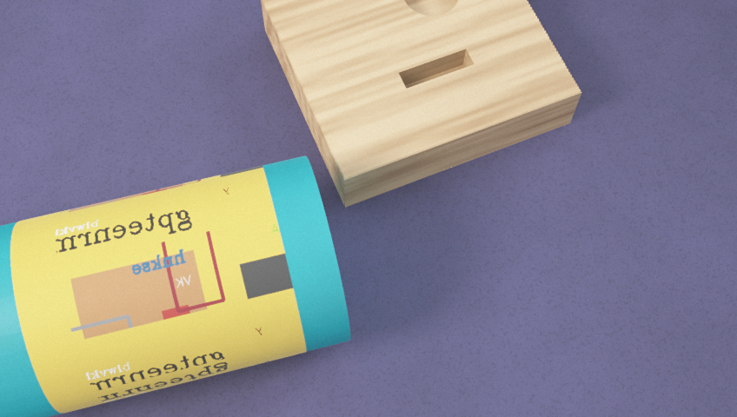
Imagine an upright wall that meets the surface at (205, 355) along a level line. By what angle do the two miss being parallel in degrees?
about 19°

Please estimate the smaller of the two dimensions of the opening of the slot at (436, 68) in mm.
about 8 mm

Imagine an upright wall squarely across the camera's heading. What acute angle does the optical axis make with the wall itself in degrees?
about 25°

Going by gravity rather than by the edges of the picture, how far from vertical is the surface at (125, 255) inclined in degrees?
about 88°

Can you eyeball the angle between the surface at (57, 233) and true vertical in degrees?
about 63°

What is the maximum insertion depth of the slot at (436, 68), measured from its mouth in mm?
about 11 mm

